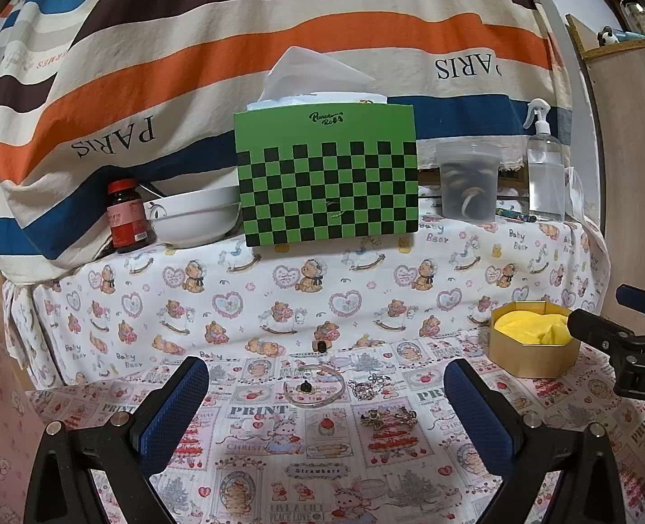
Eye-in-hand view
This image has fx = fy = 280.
- Which is closer to the camera if you compare the point at column 215, row 369 and the point at column 162, row 435?
- the point at column 162, row 435
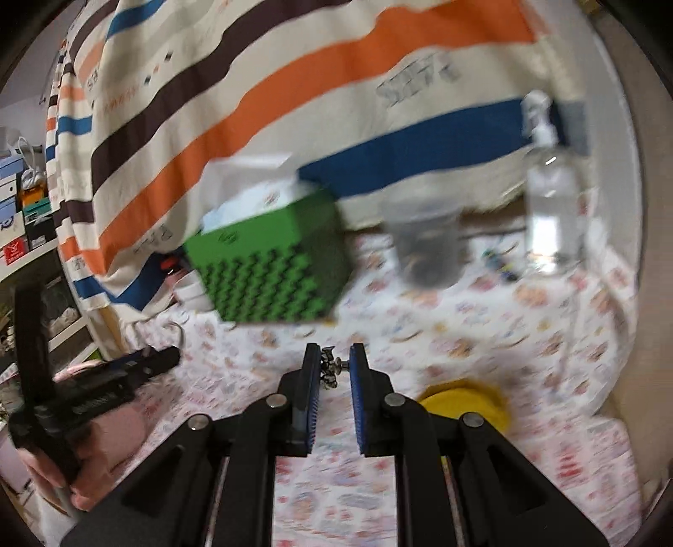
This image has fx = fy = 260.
- Which is closer to the camera if you compare the point at column 254, row 290 and the point at column 188, row 203?
- the point at column 254, row 290
